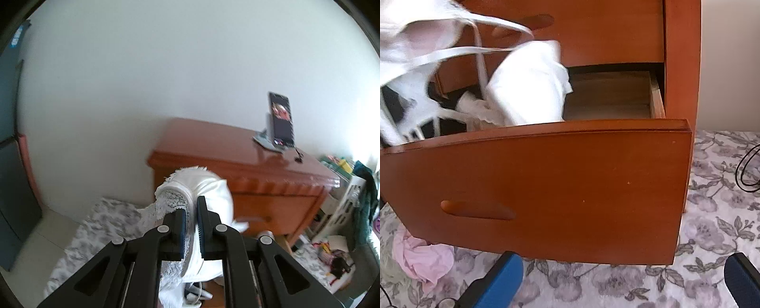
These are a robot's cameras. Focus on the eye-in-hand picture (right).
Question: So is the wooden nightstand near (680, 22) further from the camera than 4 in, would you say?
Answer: Yes.

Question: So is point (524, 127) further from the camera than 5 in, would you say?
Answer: Yes.

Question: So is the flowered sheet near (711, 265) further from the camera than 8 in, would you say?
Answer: Yes.

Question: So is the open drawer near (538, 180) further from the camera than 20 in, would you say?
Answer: No.

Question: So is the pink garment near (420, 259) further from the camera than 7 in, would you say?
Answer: Yes.

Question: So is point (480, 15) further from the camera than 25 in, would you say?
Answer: No.

